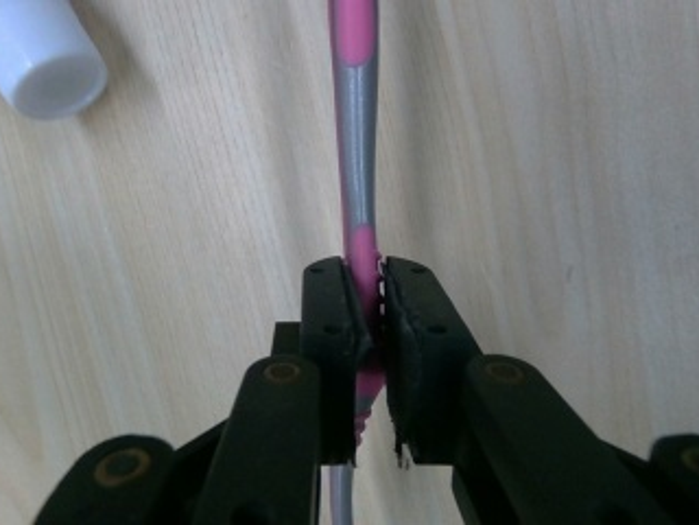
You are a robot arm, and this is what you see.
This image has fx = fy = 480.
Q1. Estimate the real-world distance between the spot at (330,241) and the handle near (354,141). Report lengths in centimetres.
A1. 6.2 cm

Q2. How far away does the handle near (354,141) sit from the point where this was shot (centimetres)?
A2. 8.5 cm

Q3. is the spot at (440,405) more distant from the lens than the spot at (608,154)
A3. no

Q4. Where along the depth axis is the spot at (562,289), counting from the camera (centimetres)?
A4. 14.1 cm

